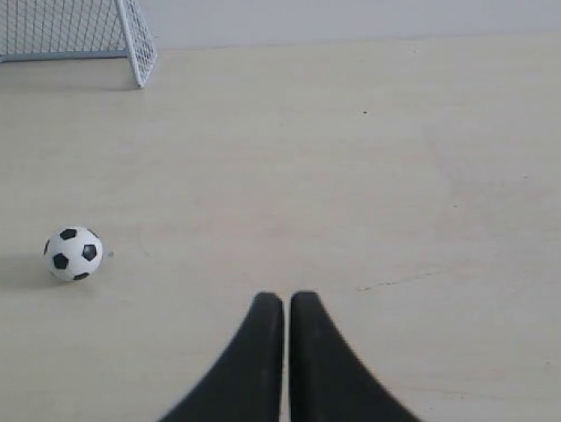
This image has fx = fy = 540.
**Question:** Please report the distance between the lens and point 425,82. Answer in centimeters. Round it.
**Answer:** It's about 55 centimeters away.

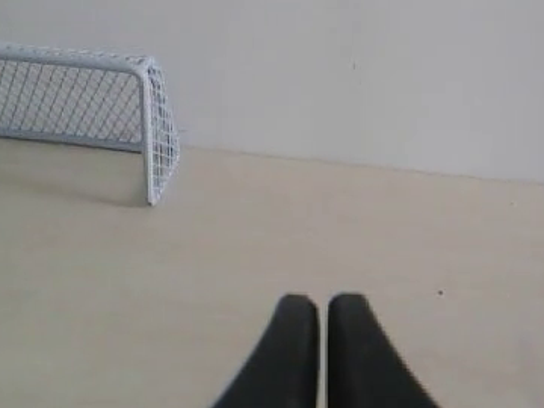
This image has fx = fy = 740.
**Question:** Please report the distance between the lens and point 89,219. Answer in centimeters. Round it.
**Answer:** It's about 60 centimeters away.

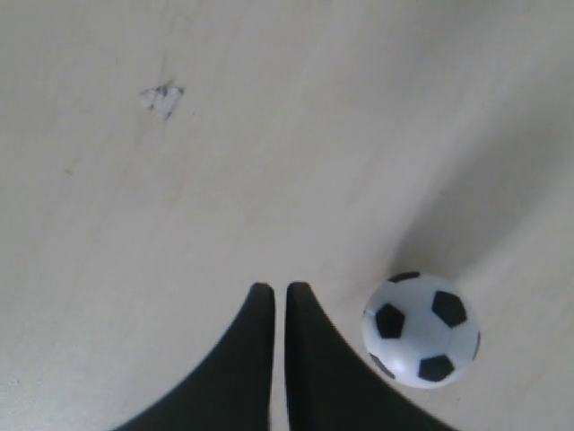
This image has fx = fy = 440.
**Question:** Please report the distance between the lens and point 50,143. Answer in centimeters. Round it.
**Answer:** It's about 13 centimeters away.

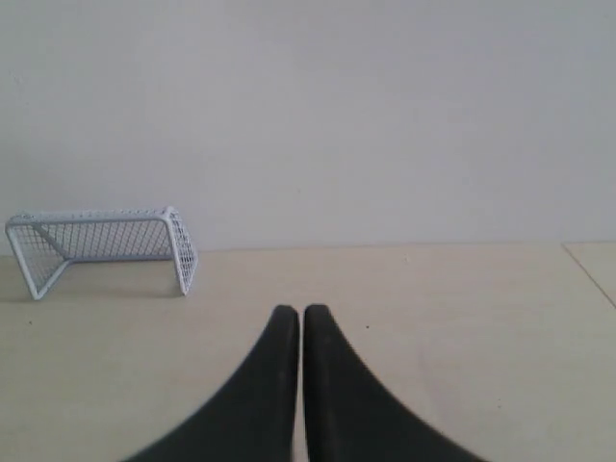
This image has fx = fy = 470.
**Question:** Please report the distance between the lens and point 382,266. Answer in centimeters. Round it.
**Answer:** It's about 66 centimeters away.

